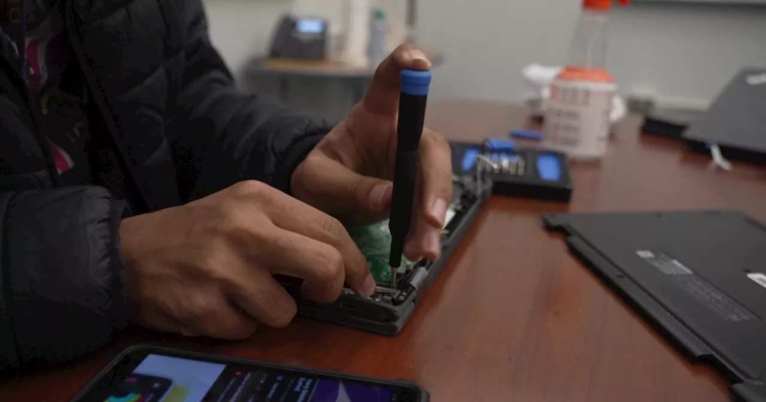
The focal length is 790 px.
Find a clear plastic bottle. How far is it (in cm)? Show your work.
Pixel: (377, 38)
Endpoints: (376, 67), (379, 8)
Span in pixels = sqrt((379 - 376)^2 + (67 - 8)^2) = 59 px
True span ≈ 15.2 cm
Distance from the camera = focal length * true span / span in pixels = 790 * 15.2 / 59 = 203.5 cm
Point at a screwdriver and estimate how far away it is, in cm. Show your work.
Pixel: (407, 159)
Endpoints: (393, 286), (416, 72)
Span in pixels = sqrt((416 - 393)^2 + (286 - 72)^2) = 215 px
True span ≈ 14.8 cm
Distance from the camera = focal length * true span / span in pixels = 790 * 14.8 / 215 = 54.4 cm
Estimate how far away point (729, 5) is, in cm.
201.5
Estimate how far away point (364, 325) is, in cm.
55.1
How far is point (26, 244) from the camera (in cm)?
50.4
